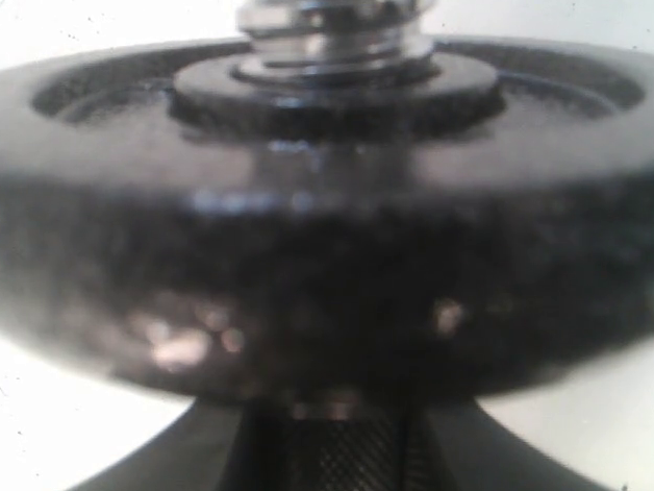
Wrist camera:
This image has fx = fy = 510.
more remote of the surface at (14, 407) and the surface at (603, 372):
the surface at (14, 407)
front-most of the surface at (106, 423), the surface at (638, 456):
the surface at (638, 456)
spatial distance the surface at (649, 30) to the surface at (17, 32):
22 centimeters
